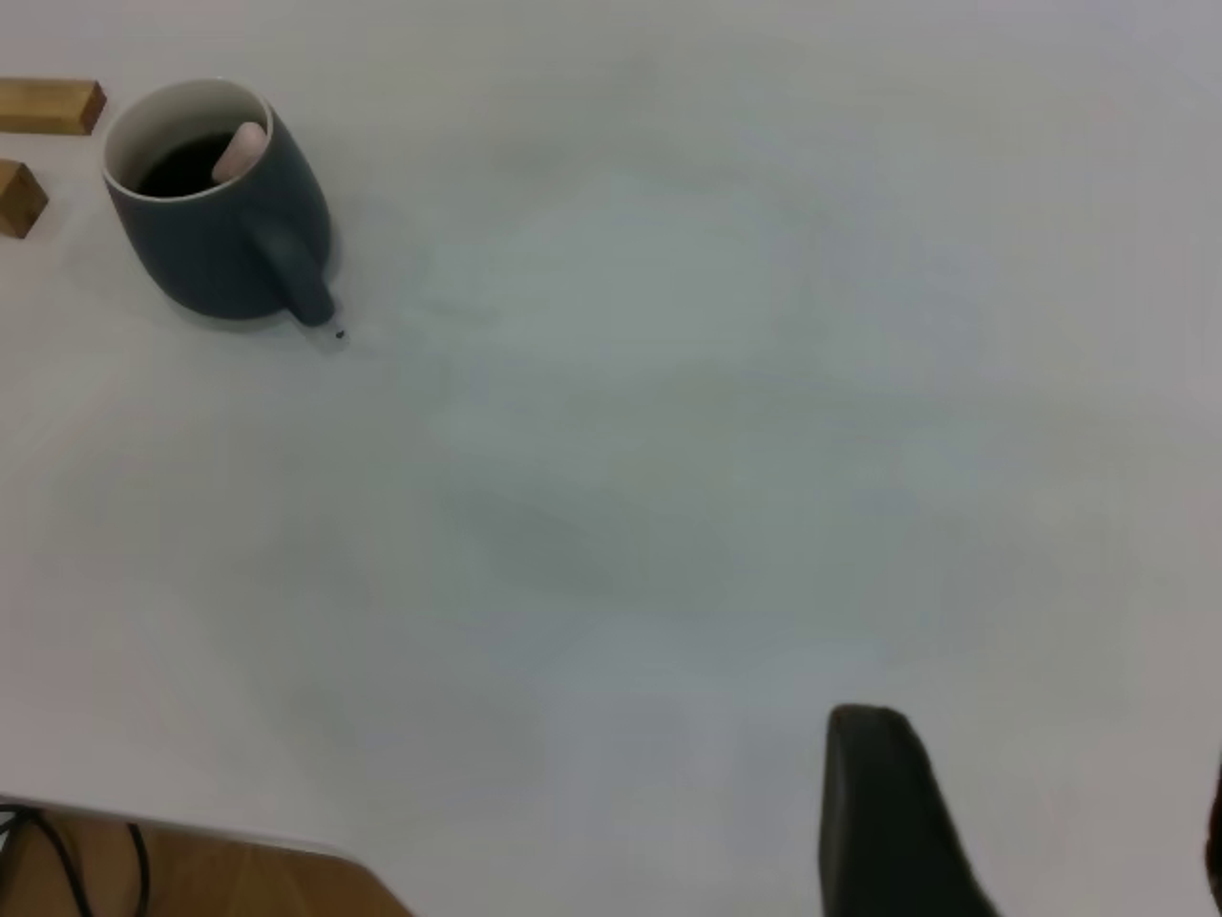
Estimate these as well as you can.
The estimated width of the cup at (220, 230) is 9.3 centimetres.
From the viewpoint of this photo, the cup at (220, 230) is 54.8 centimetres away.
